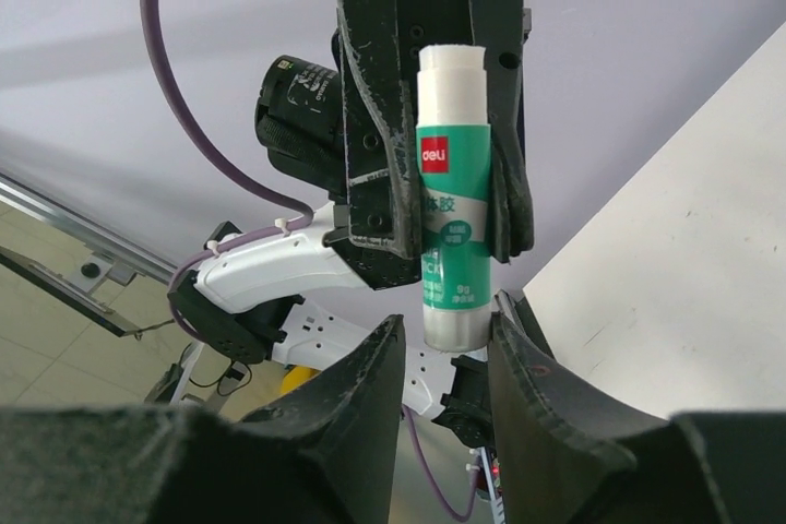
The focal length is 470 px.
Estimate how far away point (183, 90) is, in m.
0.650
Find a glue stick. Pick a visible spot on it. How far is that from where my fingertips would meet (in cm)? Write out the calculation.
Where the fingertips would meet: at (446, 322), depth ≈ 14.9 cm
Glue stick: at (454, 133), depth ≈ 11.6 cm
Ahead = object depth - fingertip depth = 11.6 - 14.9 = -3.3 cm
Right of the fingertips ≈ 0.2 cm
Down from the fingertips ≈ -5.0 cm
Straight-line distance = √(ahead² + right² + down²) = √((-3.3)² + 0.2² + (-5.0)²) = 6.0 cm
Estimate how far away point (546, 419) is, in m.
0.068
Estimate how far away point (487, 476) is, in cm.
60.2
